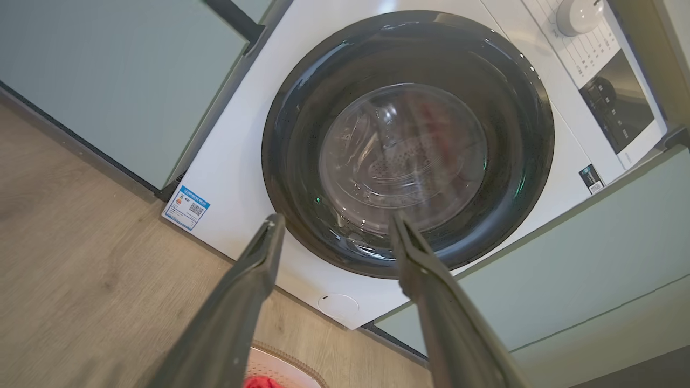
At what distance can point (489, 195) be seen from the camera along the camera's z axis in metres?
0.48

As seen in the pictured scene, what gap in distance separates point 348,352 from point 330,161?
1.922ft

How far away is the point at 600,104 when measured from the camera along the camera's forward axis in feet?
1.33

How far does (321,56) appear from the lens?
0.37 m

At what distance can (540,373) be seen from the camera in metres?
0.91

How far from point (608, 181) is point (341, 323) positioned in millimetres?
707

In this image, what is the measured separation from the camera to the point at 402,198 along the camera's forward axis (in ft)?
1.77

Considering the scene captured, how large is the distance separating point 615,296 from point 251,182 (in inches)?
38.08

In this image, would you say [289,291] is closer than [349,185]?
No

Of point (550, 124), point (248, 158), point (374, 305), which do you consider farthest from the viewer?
point (374, 305)

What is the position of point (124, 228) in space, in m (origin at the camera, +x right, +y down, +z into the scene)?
(-0.478, 0.089, 0.565)

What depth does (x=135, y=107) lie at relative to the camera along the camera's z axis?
479mm

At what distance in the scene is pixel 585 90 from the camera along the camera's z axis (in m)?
0.40

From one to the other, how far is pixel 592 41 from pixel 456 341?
51.6 cm

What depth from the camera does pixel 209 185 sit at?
1.784ft

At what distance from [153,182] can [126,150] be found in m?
0.08

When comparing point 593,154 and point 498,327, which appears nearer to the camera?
point 593,154

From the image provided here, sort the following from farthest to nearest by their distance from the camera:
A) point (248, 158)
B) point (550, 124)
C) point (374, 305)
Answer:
point (374, 305) → point (248, 158) → point (550, 124)

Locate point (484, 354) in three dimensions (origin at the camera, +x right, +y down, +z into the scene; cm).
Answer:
(3.0, 3.6, 5.6)

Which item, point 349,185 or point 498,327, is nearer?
point 349,185

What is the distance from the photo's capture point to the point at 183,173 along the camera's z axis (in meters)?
0.55

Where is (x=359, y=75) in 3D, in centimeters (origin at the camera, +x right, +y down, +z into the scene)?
(2.5, -16.9, 39.8)

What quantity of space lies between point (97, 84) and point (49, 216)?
0.27 meters
